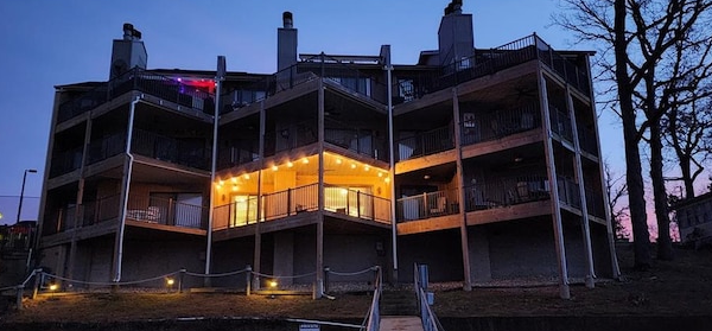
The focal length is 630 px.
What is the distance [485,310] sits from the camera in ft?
57.7

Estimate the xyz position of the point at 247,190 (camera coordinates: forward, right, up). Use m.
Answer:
(27.33, -4.70, -1.08)

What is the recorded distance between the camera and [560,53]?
2800 centimetres

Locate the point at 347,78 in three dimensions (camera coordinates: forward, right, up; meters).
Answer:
(27.53, -0.39, 3.77)

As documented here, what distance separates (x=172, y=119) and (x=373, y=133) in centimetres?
860

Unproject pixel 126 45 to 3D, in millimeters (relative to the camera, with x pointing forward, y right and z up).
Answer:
(29331, -10689, 5579)

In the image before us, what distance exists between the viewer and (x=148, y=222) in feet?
79.5

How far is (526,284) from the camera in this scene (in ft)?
73.5

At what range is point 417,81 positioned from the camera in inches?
1104

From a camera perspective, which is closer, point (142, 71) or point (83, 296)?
point (83, 296)

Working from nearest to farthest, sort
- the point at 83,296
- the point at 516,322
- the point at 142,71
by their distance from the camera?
the point at 516,322 → the point at 83,296 → the point at 142,71

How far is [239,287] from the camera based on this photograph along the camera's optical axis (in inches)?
1001

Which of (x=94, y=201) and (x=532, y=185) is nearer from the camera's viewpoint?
(x=532, y=185)

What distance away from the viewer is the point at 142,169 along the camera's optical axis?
2537cm

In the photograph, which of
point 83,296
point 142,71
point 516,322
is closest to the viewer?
point 516,322

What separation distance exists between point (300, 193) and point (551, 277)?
1001 cm

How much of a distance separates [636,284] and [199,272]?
1677cm

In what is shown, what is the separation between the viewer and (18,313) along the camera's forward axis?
18571 mm

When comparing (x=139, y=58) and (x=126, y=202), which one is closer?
(x=126, y=202)

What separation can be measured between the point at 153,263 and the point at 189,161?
14.8 feet

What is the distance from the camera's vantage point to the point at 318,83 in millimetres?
23834

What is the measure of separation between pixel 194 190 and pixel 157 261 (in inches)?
134

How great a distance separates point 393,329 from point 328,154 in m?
11.1
